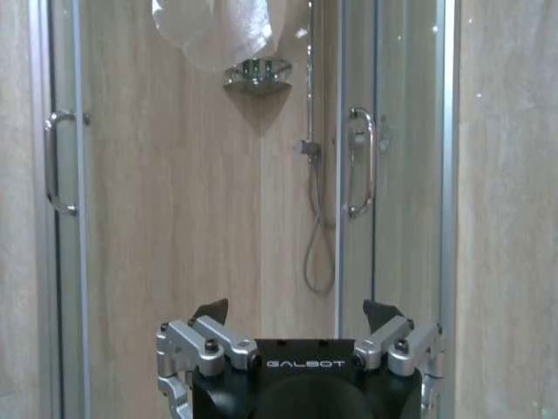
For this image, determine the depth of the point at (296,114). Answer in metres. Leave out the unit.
1.217
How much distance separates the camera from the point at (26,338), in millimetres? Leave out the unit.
847
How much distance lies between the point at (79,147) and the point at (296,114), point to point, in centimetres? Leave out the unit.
84.3
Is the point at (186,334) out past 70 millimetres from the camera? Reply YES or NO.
YES
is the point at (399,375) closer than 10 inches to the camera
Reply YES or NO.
YES
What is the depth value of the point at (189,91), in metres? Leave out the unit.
1.163
